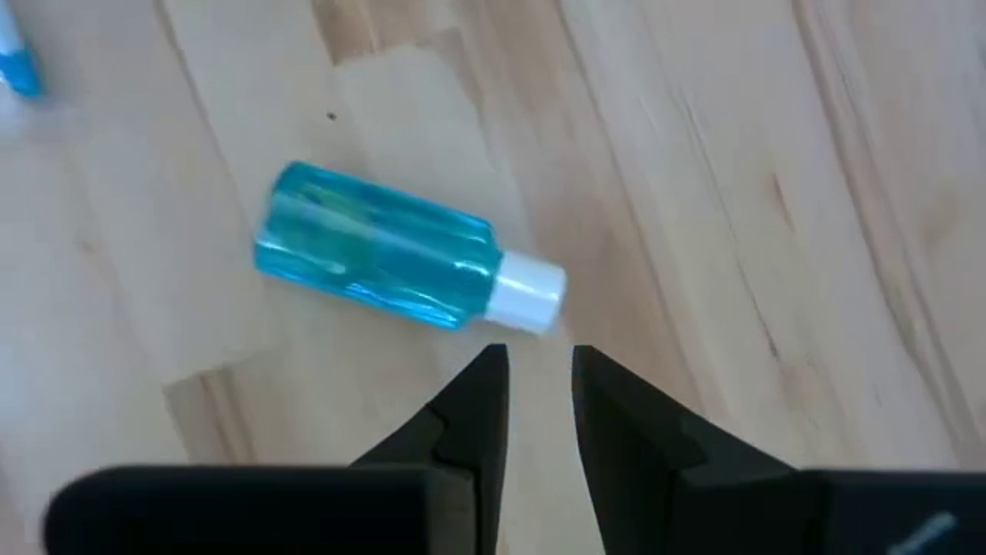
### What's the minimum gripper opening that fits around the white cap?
2.0 cm.

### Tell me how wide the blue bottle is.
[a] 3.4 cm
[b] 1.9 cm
a

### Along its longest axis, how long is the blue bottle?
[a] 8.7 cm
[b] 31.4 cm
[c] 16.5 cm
a

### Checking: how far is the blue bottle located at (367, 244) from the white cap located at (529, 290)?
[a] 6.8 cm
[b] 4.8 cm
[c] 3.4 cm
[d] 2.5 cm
b

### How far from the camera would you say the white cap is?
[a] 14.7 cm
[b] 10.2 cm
a

